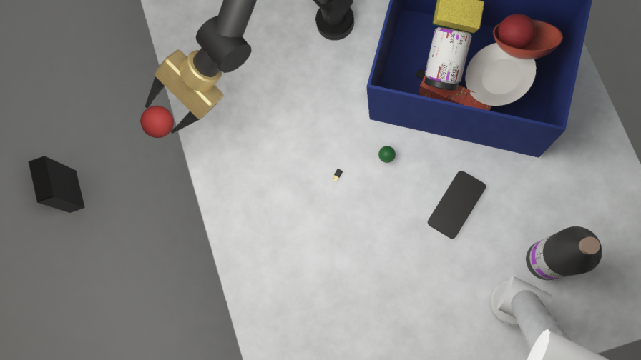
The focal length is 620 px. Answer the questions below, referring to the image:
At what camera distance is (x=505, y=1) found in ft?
4.504

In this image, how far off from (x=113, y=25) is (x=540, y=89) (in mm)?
1921

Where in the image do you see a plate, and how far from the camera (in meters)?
(498, 76), 1.371 meters

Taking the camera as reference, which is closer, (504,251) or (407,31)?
(504,251)

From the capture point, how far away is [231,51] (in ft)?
3.660

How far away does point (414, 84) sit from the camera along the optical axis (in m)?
1.491

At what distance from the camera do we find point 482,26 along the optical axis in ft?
4.933

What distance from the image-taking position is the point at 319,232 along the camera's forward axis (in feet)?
4.735

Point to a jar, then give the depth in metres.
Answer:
(447, 58), 1.295 metres

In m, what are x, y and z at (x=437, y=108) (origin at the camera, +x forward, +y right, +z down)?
(1.289, 0.243, -0.148)

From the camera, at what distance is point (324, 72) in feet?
5.004

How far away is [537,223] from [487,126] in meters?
0.264

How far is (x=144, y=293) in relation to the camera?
241.7cm

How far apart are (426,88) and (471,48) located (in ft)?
0.654

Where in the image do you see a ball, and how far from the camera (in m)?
(386, 154), 1.425 m

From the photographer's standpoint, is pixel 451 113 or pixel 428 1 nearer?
pixel 451 113

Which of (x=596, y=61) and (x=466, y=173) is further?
(x=596, y=61)

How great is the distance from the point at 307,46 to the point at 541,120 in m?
0.588

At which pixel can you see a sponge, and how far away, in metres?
(458, 14), 1.309 metres

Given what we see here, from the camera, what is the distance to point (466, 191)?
55.87 inches

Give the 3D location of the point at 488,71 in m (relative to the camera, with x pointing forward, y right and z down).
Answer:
(1.386, 0.374, -0.243)
